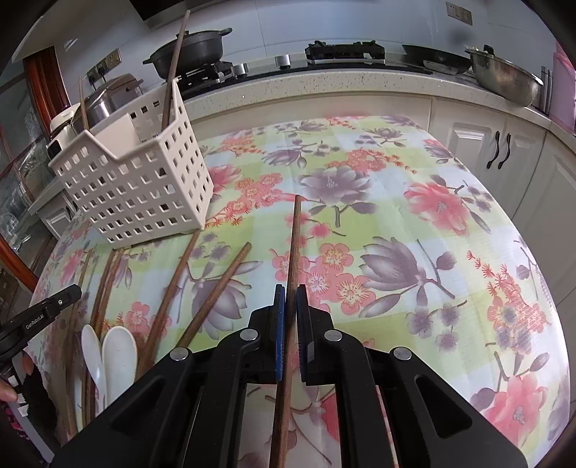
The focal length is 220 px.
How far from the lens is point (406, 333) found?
0.12m

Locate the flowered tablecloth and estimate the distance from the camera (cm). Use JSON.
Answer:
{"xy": [413, 223], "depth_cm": 18.2}

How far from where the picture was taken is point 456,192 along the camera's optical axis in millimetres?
200

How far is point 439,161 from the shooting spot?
246mm

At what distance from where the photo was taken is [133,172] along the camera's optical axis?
0.15 metres

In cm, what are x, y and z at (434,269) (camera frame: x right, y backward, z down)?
(11.4, -14.8, 2.5)

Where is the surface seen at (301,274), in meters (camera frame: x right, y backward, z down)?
(0.009, -0.167, 0.027)

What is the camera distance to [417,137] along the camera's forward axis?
0.30 metres

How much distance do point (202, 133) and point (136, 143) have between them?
0.23m

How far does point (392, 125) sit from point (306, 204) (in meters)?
0.27

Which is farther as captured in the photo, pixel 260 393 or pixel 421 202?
pixel 421 202

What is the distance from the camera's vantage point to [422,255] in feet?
0.52

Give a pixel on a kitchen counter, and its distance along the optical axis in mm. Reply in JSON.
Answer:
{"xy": [324, 90], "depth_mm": 332}

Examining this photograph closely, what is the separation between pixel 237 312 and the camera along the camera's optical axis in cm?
15.4

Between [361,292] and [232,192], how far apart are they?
18.6 centimetres

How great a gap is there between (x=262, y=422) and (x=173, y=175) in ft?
0.64

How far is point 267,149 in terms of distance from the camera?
32.2 cm

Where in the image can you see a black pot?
(190, 54)

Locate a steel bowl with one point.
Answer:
(504, 79)

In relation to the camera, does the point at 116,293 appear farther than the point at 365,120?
No

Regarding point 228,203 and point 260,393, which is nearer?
point 260,393

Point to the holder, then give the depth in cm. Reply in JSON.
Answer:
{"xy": [136, 179], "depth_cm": 15.9}
